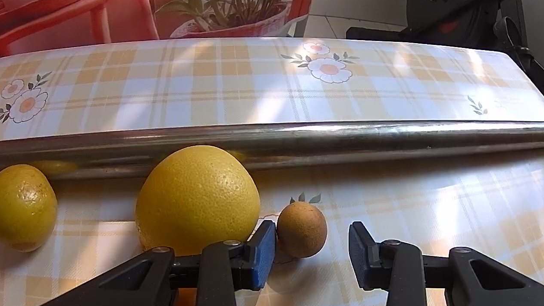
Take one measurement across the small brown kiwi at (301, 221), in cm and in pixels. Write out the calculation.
Actual size ≈ 2.7 cm
Edge pixels: (301, 201), (301, 257)
Apparent size = 257 − 201 = 56 px
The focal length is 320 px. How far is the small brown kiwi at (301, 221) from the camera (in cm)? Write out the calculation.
Depth = focal length × actual size ÷ apparent size = 320 × 2.7 ÷ 56 = 15.4 cm
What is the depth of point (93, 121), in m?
0.191
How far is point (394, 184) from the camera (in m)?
0.212
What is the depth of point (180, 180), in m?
0.127
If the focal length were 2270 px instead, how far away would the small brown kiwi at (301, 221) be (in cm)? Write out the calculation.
Depth = focal length × actual size ÷ apparent size = 2270 × 2.7 ÷ 56 = 109.4 cm
